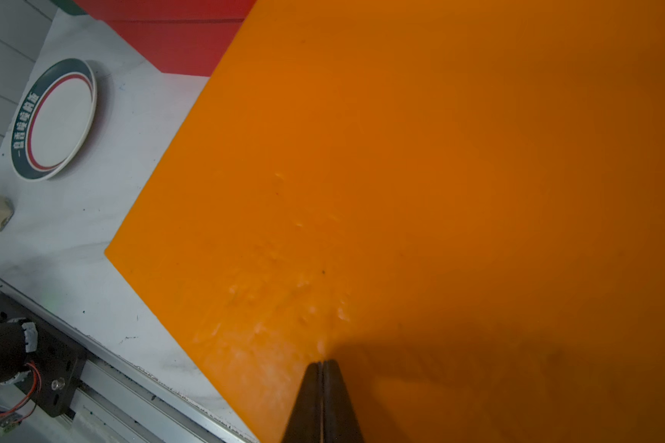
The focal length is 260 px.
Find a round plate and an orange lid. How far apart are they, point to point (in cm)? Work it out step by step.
Round plate: pixel (53, 119), depth ≈ 39.9 cm
Orange lid: pixel (441, 197), depth ≈ 9.3 cm
Offset across the image ≈ 49.0 cm
Depth offset = 39.9 - 9.3 = 30.6 cm
Distance = sqrt(offset across the image^2 + depth offset^2) = sqrt(49.0^2 + 30.6^2) = 57.8 cm
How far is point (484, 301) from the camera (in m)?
0.083
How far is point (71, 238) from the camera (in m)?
0.338
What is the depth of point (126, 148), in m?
0.339
